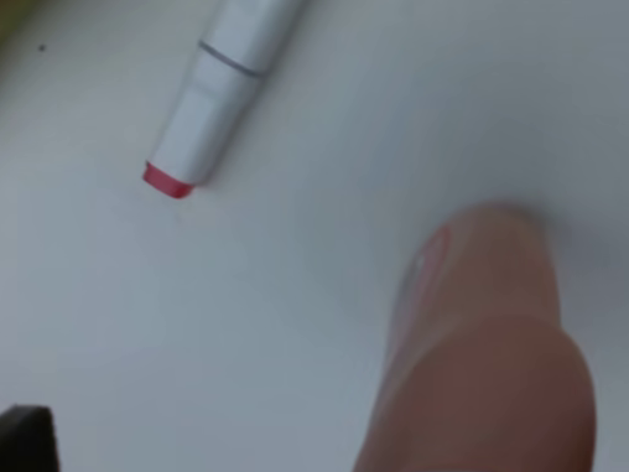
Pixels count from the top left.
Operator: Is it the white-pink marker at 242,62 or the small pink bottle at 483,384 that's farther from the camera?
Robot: My answer is the white-pink marker.
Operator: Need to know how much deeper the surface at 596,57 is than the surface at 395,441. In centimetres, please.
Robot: 6.9cm.
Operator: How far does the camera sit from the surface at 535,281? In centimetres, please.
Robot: Somewhere near 14.7cm.
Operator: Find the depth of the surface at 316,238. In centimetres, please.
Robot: About 19.9cm.
